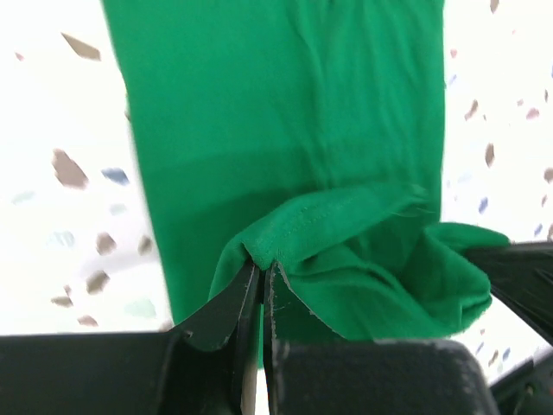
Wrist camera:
how far between the surface at 92,63 and the surface at 119,258
In centimetres, please. No need to be exact. Answer in a sentence.
=> The surface at 92,63 and the surface at 119,258 are 10 cm apart.
Camera-to-surface at 119,258 range? In centimetres, please. No need to be exact. Answer in a sentence.
=> The distance between the lens and the surface at 119,258 is 19 cm.
If I'm looking through this camera, how far away is the surface at 45,63? In centimetres, please. No need to be exact. Answer in a sentence.
=> The photo places the surface at 45,63 at a depth of 15 cm.
Where along the depth axis is the surface at 330,255, counting from the camera? In centimetres, please. No need to be exact. Answer in a sentence.
=> Looking through the camera, the surface at 330,255 is about 19 cm away.
Depth reading at the surface at 92,63? In centimetres, please. No need to be exact. Answer in a sentence.
=> The surface at 92,63 sits 16 cm from the camera.
is the surface at 43,294 closer than 10 cm to the camera
Write 1 for yes and 0 for no.
=> 0
i need the depth for the surface at 249,15
In centimetres, please. No need to be exact. Answer in a sentence.
=> The photo places the surface at 249,15 at a depth of 18 cm.
Give me the depth of the surface at 45,310. In centimetres, please. No need to be exact. Answer in a sentence.
=> Along the camera's viewing axis, the surface at 45,310 is 18 cm out.
